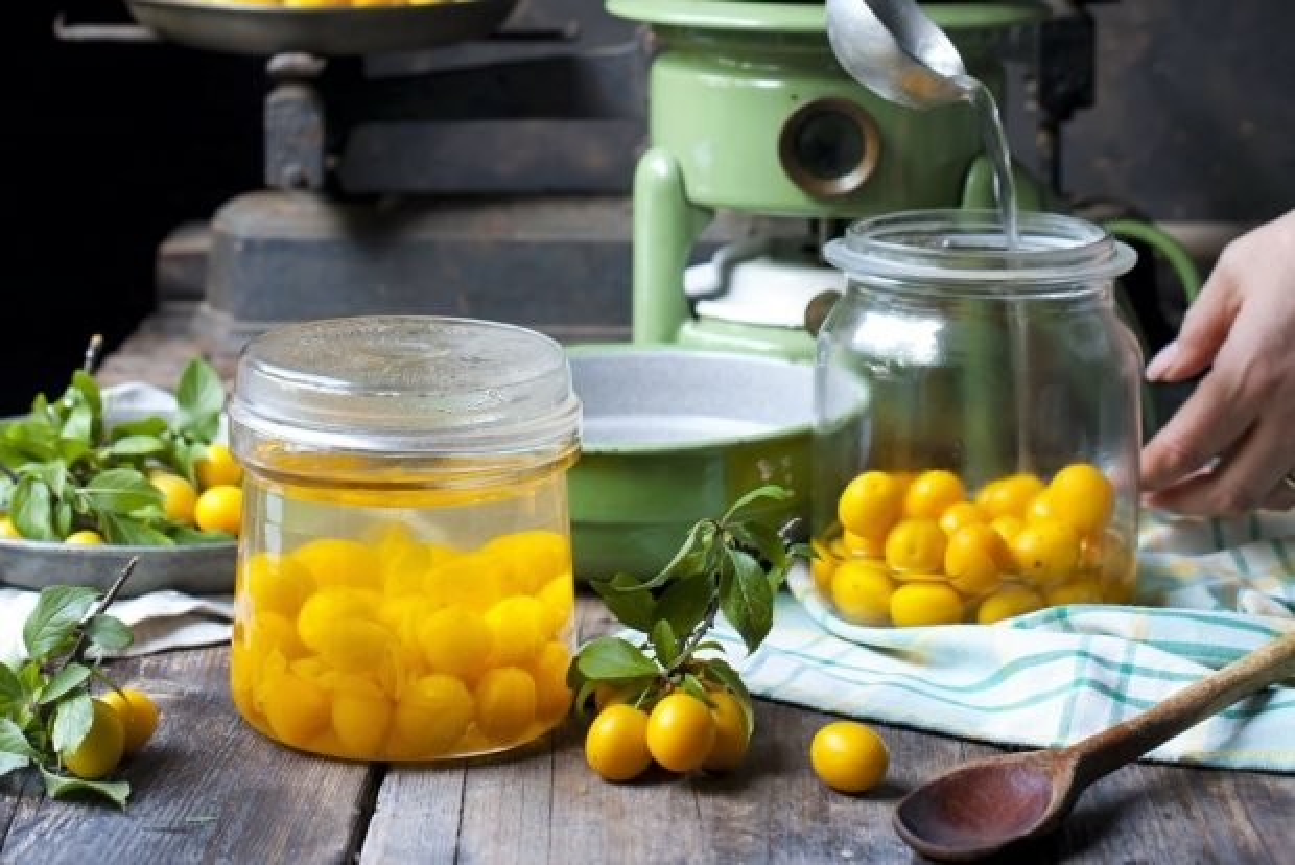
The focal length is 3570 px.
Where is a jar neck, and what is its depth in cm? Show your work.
Location: (982, 253)
Endpoints: (828, 249), (1133, 262)
Span in the image = √((1133 - 828)² + (262 - 249)²) = 305 px
True span ≈ 12.0 cm
Distance from the camera = focal length × true span / span in the image = 3570 × 12.0 / 305 = 140.5 cm
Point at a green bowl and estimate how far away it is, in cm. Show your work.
Location: (679, 448)
Endpoints: (571, 508), (813, 372)
Span in the image = √((813 - 571)² + (508 - 372)²) = 278 px
True span ≈ 11.5 cm
Distance from the camera = focal length × true span / span in the image = 3570 × 11.5 / 278 = 147.7 cm
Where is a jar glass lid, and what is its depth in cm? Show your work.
Location: (406, 387)
Endpoints: (234, 383), (577, 400)
Span in the image = √((577 - 234)² + (400 - 383)²) = 343 px
True span ≈ 12.6 cm
Distance from the camera = focal length × true span / span in the image = 3570 × 12.6 / 343 = 131.1 cm
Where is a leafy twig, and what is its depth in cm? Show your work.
Location: (692, 609)
Endpoints: (579, 709), (790, 496)
Span in the image = √((790 - 579)² + (709 - 496)²) = 300 px
True span ≈ 11.0 cm
Distance from the camera = focal length × true span / span in the image = 3570 × 11.0 / 300 = 130.9 cm
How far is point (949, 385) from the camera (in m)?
1.444
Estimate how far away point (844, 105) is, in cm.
162.6
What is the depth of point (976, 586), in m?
1.400
